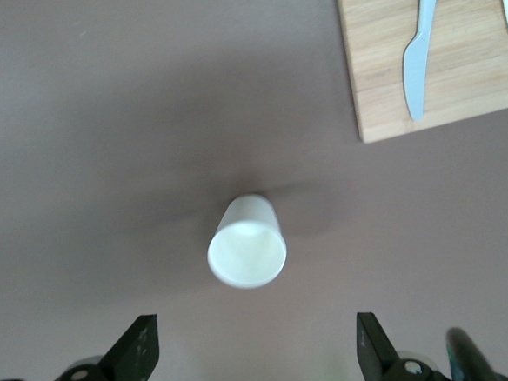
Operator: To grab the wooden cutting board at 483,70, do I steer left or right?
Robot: To reach the wooden cutting board at 483,70, the hand has to go right.
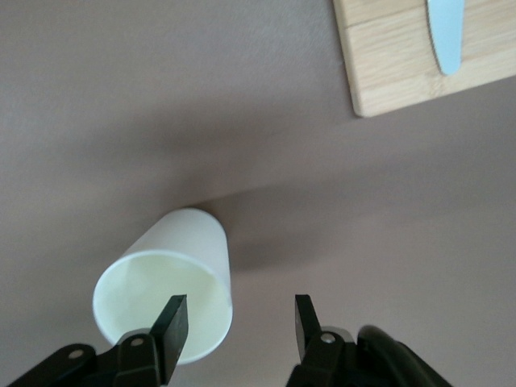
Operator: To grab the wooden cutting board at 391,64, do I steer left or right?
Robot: To reach the wooden cutting board at 391,64, the hand has to go right.
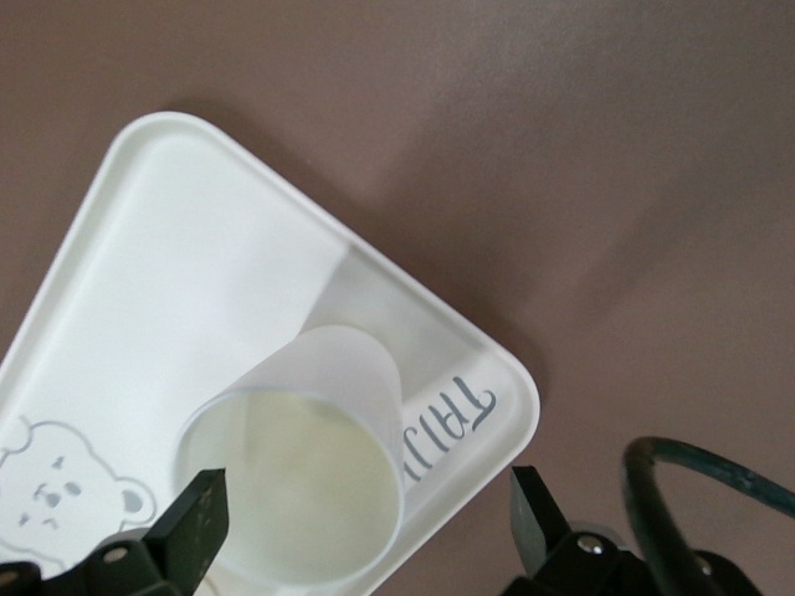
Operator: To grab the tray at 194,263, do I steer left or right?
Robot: To reach the tray at 194,263, the hand has to go left.
